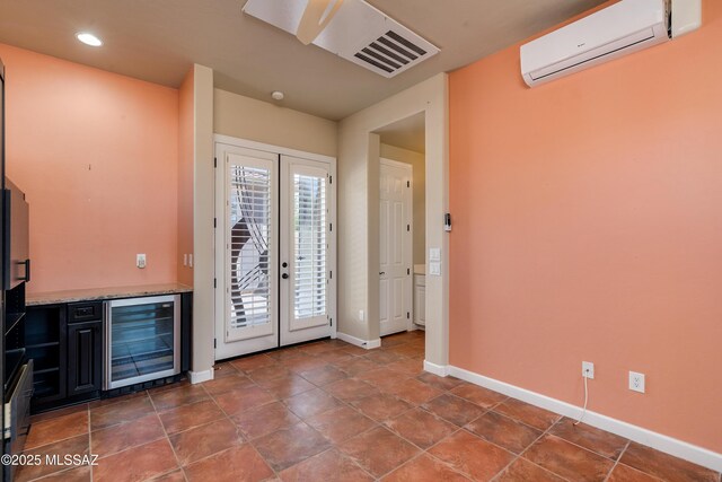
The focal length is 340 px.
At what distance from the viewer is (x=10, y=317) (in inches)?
89.1

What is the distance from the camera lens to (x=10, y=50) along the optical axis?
9.53 feet

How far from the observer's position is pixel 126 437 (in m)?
2.33

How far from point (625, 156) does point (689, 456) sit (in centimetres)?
191

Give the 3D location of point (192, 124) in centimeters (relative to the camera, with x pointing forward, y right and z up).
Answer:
(333, -165, 114)

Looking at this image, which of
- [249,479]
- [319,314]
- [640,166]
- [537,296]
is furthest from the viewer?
[319,314]

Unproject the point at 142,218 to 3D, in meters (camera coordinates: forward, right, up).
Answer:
(3.55, -2.27, 0.24)

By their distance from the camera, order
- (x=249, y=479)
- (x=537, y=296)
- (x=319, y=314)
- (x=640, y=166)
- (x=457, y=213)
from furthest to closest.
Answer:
(x=319, y=314) → (x=457, y=213) → (x=537, y=296) → (x=640, y=166) → (x=249, y=479)

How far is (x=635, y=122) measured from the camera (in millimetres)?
2297

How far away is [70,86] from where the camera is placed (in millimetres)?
3174

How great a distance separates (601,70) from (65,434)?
455cm

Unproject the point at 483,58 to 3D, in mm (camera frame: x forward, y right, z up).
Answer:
(3111, 1118, 1669)

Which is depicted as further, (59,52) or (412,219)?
(412,219)

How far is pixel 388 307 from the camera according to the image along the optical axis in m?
4.82

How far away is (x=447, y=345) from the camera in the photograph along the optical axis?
3406mm

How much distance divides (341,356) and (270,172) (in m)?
2.32

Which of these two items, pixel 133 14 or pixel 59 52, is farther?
pixel 59 52

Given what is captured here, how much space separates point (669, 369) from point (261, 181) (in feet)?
12.9

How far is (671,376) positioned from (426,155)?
2557 mm

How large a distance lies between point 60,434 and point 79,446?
0.29 m

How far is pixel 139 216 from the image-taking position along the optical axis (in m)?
3.53

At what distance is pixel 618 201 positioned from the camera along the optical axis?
7.78ft
